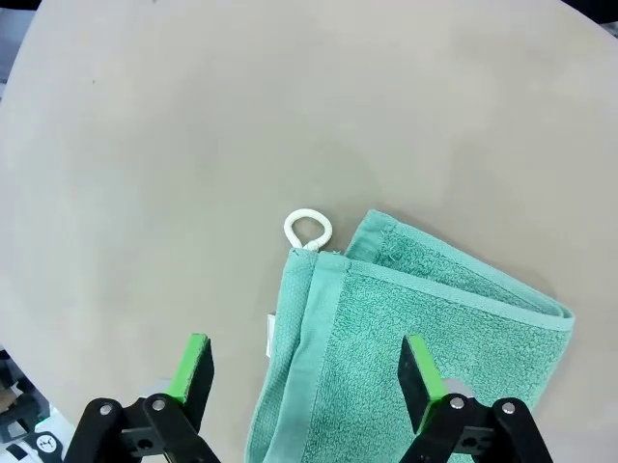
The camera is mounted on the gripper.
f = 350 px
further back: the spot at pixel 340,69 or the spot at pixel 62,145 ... spot at pixel 62,145
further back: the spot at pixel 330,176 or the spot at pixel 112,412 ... spot at pixel 330,176
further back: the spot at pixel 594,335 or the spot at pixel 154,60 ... spot at pixel 154,60
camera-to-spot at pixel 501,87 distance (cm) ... 18.3
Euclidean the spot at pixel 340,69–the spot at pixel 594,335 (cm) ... 25.3
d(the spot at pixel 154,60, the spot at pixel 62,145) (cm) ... 13.6
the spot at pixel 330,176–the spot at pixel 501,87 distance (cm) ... 12.6
